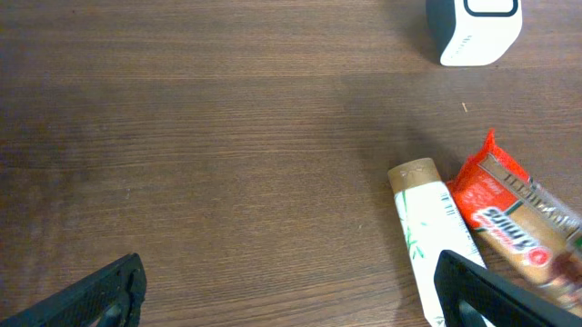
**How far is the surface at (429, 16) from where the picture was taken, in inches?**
Roughly 16.1 in from the viewpoint.

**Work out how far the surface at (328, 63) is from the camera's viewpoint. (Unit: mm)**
388 mm or so.

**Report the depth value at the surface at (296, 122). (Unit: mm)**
Close to 351 mm.

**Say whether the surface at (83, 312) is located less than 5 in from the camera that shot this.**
Yes.

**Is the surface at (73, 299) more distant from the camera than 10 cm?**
No.

